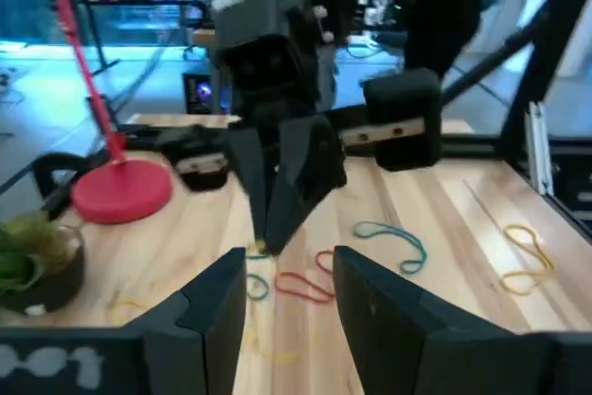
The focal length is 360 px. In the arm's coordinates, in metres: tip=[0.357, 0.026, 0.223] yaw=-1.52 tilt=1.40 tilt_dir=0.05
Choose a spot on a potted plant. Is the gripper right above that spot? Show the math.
Potted plant: at (21, 262)
Where the gripper would land: below the picture
Offset right in the picture ~ -0.233 m
Offset up in the picture ~ 0.167 m
Picture right, in the arm's axes = (cos(yaw), sin(yaw)) = (cos(-1.52), sin(-1.52)) = (0.051, -0.999)
Picture up, in the arm's axes = (-sin(yaw), cos(yaw)) = (0.999, 0.051)
Move = offset right * picture right + offset up * picture up = -0.233 * (0.051, -0.999) + 0.167 * (0.999, 0.051) = (0.155, 0.241) m
Goal = tip + move = (0.357, 0.026) + (0.155, 0.241) = (0.512, 0.267) m
Distance to move = sqrt(0.155**2 + 0.241**2) = 0.287 m
Lined up (within 0.02 m)? 0.287 >= 0.02, so no
